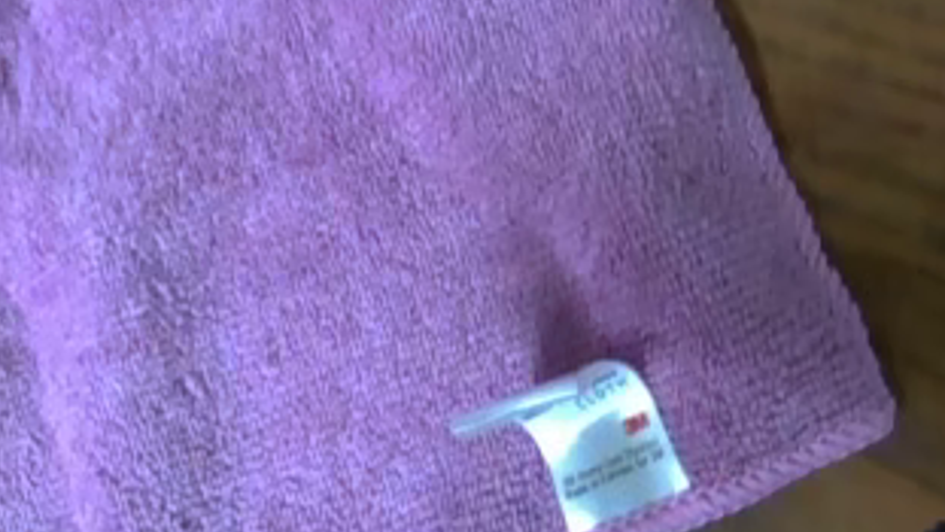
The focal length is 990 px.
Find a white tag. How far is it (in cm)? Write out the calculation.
Location: (591, 418)
Opposite edges: (541, 387), (600, 523)
Size in the image = sqrt((600 - 541)^2 + (523 - 387)^2) = 148 px
Physical size ≈ 2.2 cm
Depth = focal length * physical size / size in the image = 990 * 2.2 / 148 = 14.7 cm
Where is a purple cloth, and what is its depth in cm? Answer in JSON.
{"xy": [192, 135], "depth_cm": 18.2}
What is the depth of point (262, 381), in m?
0.172
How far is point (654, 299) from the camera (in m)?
0.150
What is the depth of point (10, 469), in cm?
18.6
